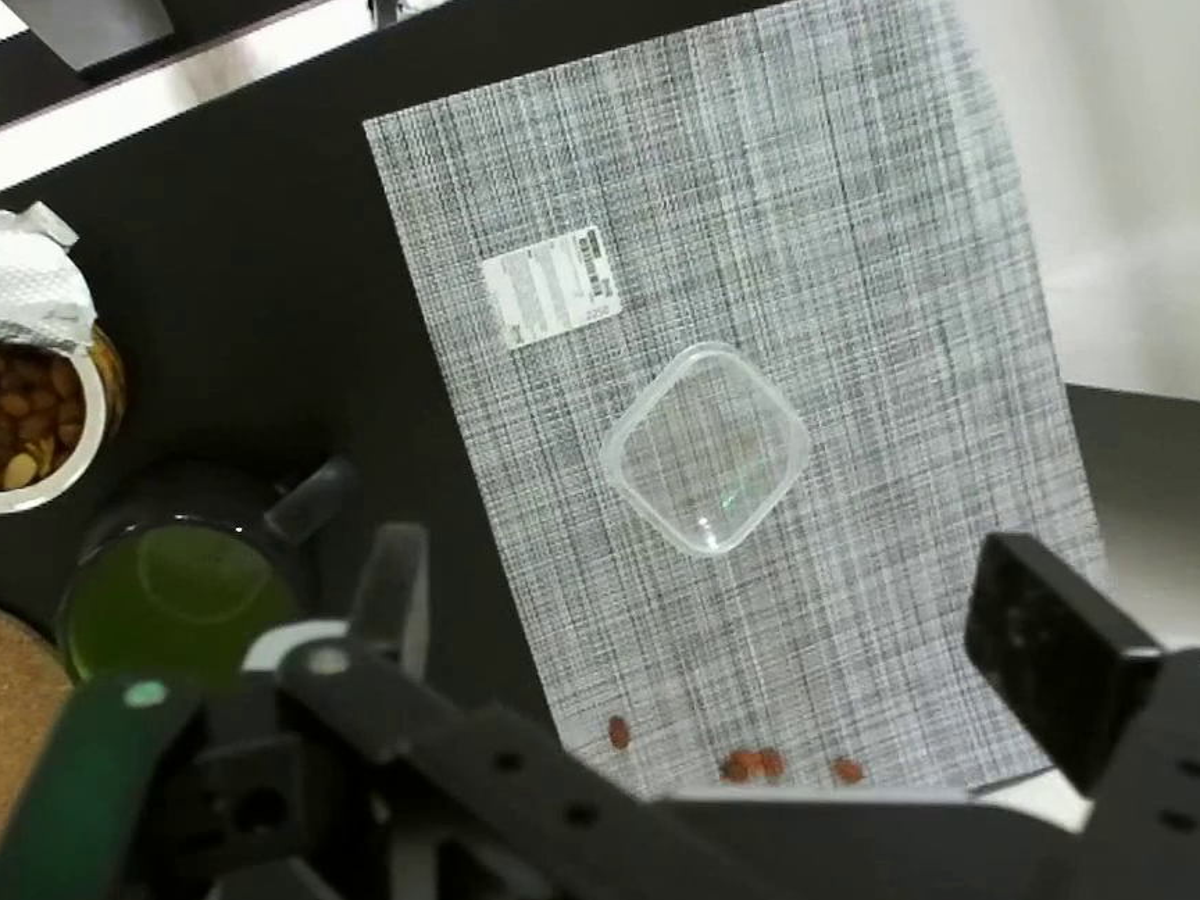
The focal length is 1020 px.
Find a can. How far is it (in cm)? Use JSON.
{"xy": [99, 368], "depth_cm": 41.6}
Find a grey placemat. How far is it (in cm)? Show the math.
Position in the image: (771, 146)
Edge pixels: (660, 39), (865, 770)
Size in pixels = sqrt((865 - 660)^2 + (770 - 39)^2) = 759 px
Physical size: about 41.9 cm
Depth = focal length * physical size / size in pixels = 1020 * 41.9 / 759 = 56.3 cm
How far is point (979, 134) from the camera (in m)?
0.546
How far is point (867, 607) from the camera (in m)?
0.579
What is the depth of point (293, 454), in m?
0.491
